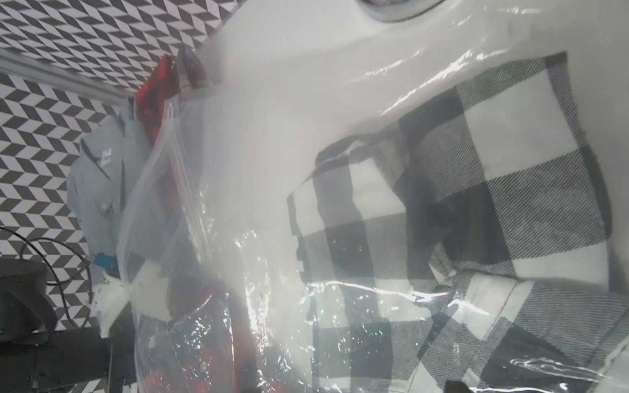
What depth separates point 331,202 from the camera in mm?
217

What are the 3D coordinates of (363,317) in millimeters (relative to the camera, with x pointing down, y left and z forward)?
(79, -34, 201)

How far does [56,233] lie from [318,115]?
2.206ft

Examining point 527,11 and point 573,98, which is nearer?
point 573,98

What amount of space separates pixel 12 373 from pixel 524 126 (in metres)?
0.46

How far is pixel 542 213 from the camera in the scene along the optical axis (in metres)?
0.15

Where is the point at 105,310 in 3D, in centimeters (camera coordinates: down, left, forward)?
(12.6, 24.6, 34.7)

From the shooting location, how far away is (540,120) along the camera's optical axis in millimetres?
157

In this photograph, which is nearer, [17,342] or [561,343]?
[561,343]

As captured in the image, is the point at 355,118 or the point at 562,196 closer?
the point at 562,196

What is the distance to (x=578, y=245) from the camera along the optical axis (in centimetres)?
13.9

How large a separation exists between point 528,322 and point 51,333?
429 mm

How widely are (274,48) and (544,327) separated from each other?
0.34 m

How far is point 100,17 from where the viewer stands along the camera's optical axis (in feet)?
1.66

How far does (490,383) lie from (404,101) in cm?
17.7

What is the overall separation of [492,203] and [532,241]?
0.03 meters

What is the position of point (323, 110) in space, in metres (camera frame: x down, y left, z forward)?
(-0.072, -0.009, 0.283)

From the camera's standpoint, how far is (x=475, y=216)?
0.555ft

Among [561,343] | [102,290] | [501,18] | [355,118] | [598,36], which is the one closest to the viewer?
[561,343]

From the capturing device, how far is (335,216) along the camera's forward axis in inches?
8.42

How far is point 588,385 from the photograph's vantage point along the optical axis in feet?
0.42

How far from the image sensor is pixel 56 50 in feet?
1.93

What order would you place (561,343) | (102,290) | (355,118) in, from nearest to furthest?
1. (561,343)
2. (355,118)
3. (102,290)
